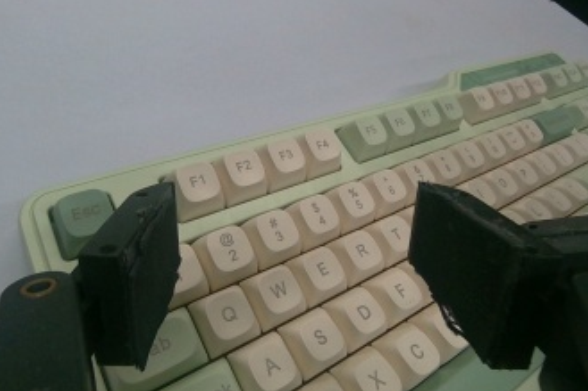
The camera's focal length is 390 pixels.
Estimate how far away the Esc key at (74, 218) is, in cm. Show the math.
Physical size ~ 2.0 cm
Edge pixels: (57, 239), (98, 190)
Size in pixels = sqrt((98 - 57)**2 + (239 - 190)**2) = 64 px
Depth = focal length * physical size / size in pixels = 390 * 2.0 / 64 = 12.2 cm
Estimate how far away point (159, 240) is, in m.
0.083
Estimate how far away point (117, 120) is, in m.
0.193
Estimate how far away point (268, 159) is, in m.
0.150
